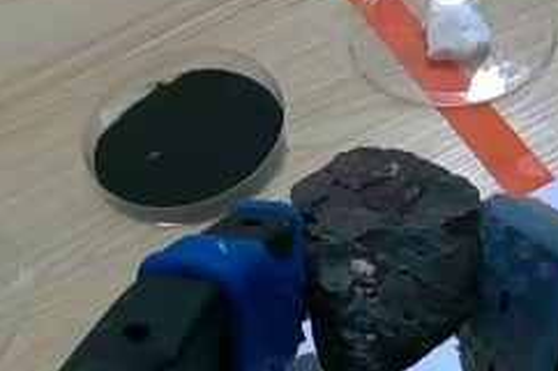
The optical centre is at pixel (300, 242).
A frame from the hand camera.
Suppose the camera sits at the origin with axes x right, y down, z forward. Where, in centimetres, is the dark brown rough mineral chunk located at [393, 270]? (1.3, 0.4, 12.5)
